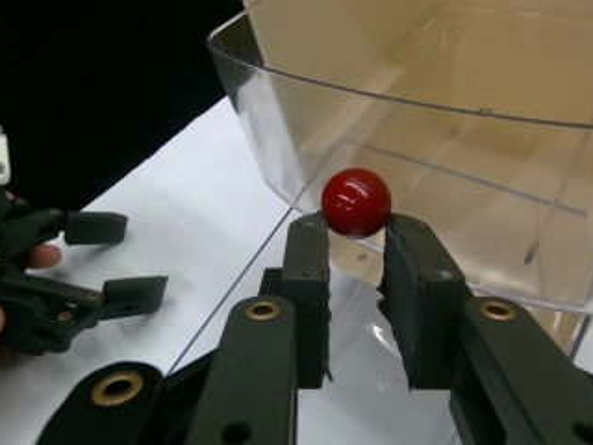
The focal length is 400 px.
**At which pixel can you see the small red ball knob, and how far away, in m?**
[354, 203], 0.106 m

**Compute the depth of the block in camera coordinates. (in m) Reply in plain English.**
I don't see the block anywhere in the frame.

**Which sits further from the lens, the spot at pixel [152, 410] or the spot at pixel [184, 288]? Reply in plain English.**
The spot at pixel [184, 288], it's more distant.

